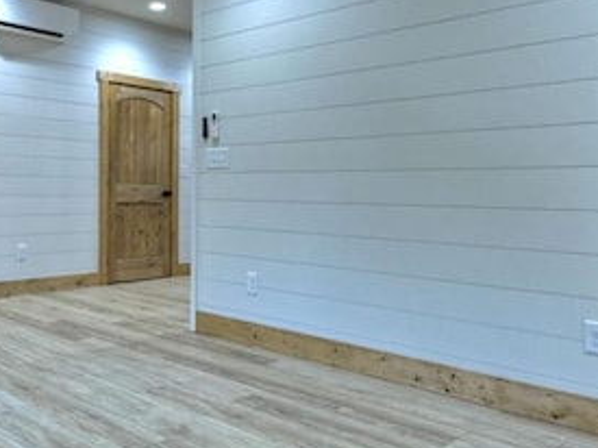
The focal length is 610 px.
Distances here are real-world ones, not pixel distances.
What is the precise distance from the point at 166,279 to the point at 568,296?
4581 millimetres

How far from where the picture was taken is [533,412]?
282 cm

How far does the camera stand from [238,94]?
12.8 ft

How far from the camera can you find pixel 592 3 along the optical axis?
2.63 m

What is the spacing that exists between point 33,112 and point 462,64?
3974 mm

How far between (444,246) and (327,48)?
1280mm

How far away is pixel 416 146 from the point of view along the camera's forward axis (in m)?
3.14

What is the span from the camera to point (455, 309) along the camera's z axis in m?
3.04

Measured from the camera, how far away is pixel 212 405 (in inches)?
109

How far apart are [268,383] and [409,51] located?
71.5 inches

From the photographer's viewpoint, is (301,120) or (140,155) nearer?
(301,120)

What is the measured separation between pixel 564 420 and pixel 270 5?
2.68 meters

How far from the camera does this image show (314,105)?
3534mm

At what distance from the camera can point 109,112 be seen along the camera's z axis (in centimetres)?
590

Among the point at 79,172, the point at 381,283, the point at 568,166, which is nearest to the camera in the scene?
the point at 568,166

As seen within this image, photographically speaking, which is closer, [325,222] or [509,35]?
[509,35]

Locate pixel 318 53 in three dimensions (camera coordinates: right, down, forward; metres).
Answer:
(0.10, -0.98, 3.50)

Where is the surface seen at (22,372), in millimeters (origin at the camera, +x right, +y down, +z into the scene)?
(-1453, 775, 3108)

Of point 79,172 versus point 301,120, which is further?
point 79,172

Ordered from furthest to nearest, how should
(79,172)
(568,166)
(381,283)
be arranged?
(79,172) → (381,283) → (568,166)

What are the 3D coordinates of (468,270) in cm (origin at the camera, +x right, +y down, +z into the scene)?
(77, 21, 300)

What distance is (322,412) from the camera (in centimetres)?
276

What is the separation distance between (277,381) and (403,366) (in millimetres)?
639
